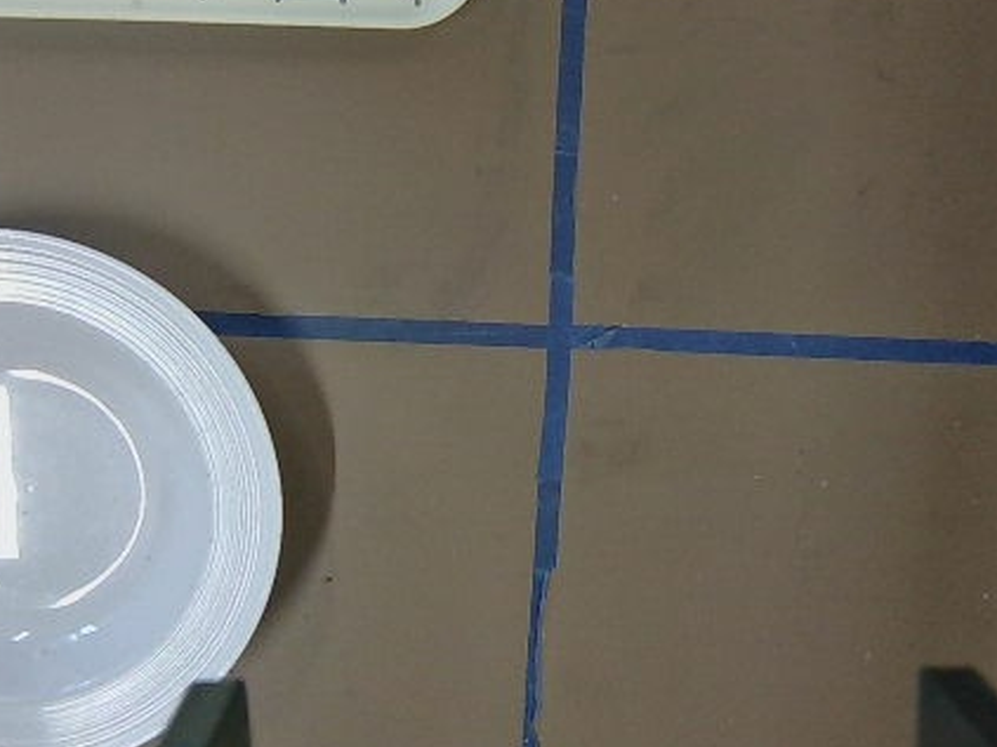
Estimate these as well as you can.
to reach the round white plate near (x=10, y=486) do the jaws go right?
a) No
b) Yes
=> a
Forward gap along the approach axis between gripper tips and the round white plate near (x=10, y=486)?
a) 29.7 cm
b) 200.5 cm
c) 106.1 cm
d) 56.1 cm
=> a
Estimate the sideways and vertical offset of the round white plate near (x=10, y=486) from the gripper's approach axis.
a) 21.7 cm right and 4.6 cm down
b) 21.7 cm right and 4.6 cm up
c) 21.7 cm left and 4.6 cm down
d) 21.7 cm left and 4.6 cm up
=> c
